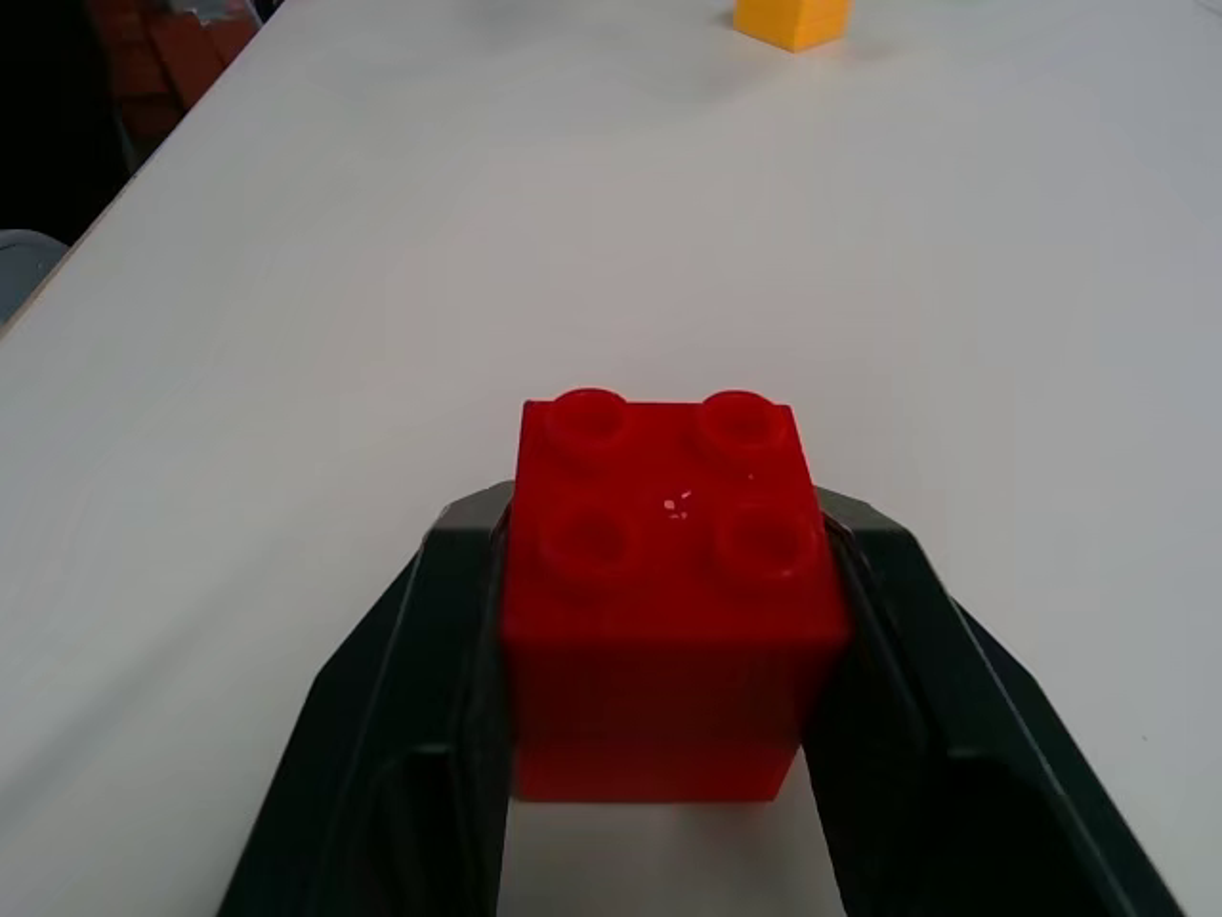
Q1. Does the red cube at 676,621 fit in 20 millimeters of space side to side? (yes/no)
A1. No

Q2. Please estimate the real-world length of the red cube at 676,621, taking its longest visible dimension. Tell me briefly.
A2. Roughly 46 millimeters at its longest.

